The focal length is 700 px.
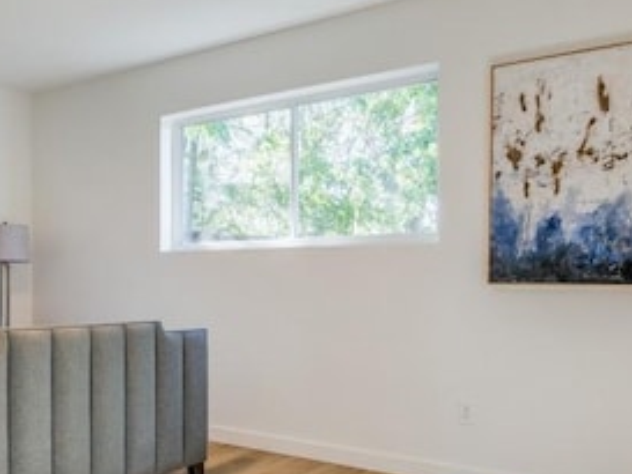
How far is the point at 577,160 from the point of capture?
333 cm

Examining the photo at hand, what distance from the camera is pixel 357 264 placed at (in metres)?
3.85

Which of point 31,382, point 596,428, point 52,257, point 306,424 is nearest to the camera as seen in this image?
point 31,382

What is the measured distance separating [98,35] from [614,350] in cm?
305

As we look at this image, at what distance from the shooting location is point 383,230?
3912 mm

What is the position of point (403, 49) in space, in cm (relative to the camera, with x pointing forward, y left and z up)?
(379, -40, 93)

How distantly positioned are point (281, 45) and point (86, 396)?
2.37m

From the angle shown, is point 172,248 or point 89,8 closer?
point 89,8

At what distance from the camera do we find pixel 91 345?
2705 millimetres

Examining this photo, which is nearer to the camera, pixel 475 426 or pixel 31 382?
pixel 31 382

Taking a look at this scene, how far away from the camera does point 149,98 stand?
15.0ft

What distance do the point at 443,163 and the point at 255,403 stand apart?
1695 millimetres

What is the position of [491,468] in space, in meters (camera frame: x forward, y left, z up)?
(3.45, -0.79, -1.09)

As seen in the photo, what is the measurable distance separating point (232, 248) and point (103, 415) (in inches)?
66.2

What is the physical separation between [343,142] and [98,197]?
179 centimetres

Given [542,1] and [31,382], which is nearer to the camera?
[31,382]

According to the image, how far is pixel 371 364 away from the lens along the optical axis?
3.77 meters

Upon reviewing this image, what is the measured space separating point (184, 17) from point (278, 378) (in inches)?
81.2

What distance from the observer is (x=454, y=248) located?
361 centimetres

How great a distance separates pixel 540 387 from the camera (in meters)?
3.39

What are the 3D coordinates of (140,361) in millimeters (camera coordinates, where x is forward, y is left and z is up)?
(2956, 772, -548)

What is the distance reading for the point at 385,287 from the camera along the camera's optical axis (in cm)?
377

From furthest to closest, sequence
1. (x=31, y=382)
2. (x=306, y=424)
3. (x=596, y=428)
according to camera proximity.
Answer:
(x=306, y=424) > (x=596, y=428) > (x=31, y=382)
